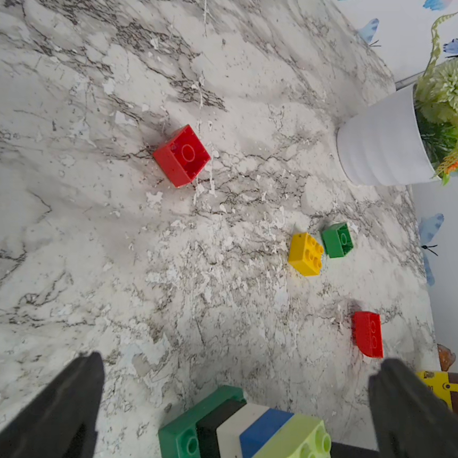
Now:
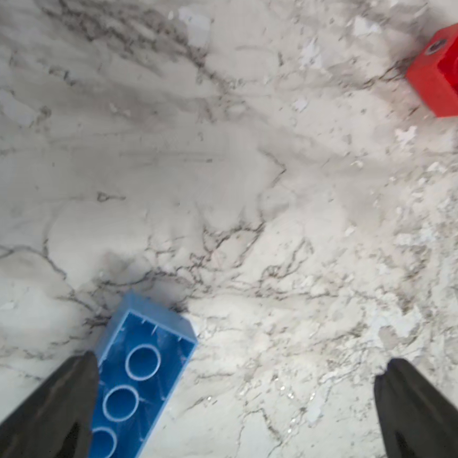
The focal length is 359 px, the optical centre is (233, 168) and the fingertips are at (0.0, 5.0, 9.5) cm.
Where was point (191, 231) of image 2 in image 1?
out of view
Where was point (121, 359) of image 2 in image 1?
out of view
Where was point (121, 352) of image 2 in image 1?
out of view
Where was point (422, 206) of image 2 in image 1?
[168, 252]
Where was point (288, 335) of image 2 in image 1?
[41, 364]
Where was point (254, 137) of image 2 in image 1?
[24, 179]
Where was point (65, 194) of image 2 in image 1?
out of view
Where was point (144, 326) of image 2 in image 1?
out of view
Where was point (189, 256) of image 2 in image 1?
out of view
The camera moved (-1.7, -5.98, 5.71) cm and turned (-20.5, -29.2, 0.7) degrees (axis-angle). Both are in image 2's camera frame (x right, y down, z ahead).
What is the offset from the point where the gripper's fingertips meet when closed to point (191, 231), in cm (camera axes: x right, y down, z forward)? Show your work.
Match in image 1: out of view, so can't triangulate
Depth by eye: about 16.4 cm
Right of the camera: about -1.9 cm
Down from the camera: about 2.7 cm
Offset = (right, down, depth) - fingertips = (-1.9, 2.7, 16.4) - (0.0, 5.0, 9.5) = (-1.9, -2.3, 6.9) cm
Would closing now pinch that exact spot? no
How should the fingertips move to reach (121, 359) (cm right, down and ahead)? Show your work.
Match in image 1: out of view, so can't triangulate
Depth by eye: about 14.2 cm
Right of the camera: about -4.4 cm
Down from the camera: about 7.1 cm
Offset = (right, down, depth) - fingertips = (-4.4, 7.1, 14.2) - (0.0, 5.0, 9.5) = (-4.4, 2.1, 4.7) cm
Would closing now pinch that exact spot? no
